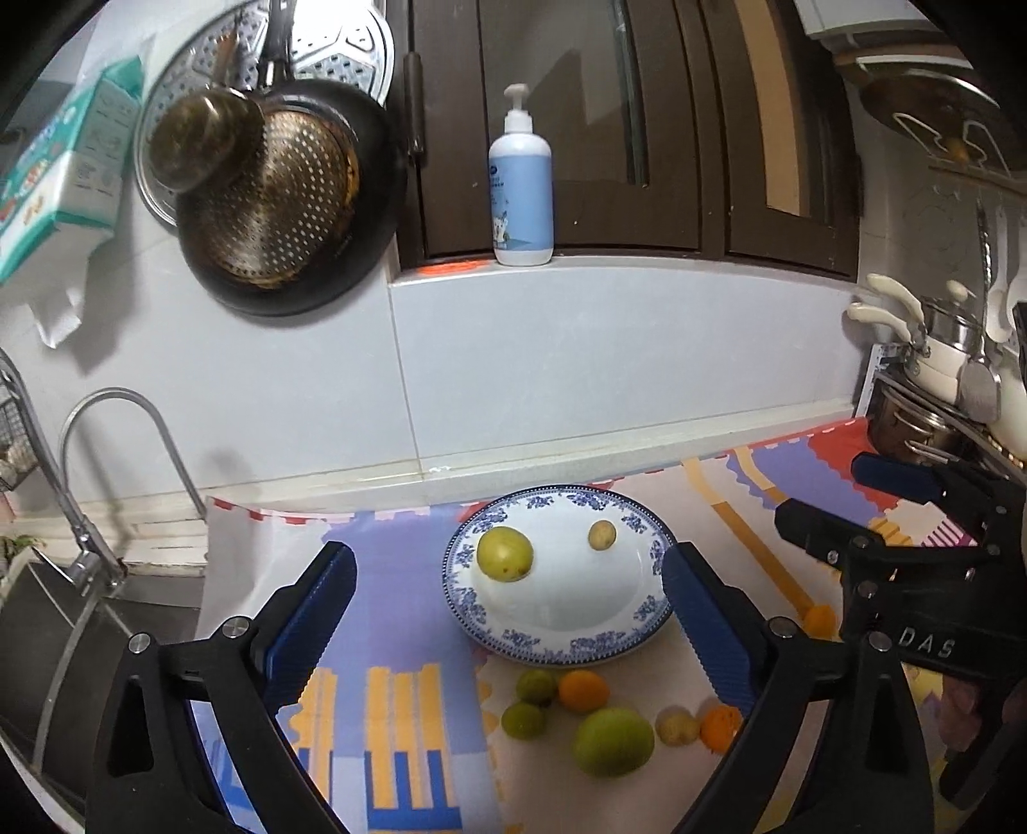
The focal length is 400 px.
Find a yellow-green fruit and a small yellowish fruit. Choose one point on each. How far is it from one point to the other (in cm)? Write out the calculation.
Yellow-green fruit: pixel (505, 554), depth ≈ 31.7 cm
Small yellowish fruit: pixel (602, 535), depth ≈ 35.5 cm
Difference in the image plane ≈ 9.1 cm
Depth difference = 35.5 - 31.7 = 3.8 cm
Straight-line distance = √(difference in the image plane² + depth difference²) = √(9.1² + 3.8²) = 9.9 cm
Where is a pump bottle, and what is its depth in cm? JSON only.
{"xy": [521, 192], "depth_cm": 30.9}
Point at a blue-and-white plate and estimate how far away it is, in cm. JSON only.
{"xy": [642, 632], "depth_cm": 26.6}
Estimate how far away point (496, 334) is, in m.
0.37
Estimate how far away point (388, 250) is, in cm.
32.0
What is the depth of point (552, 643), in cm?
26.9
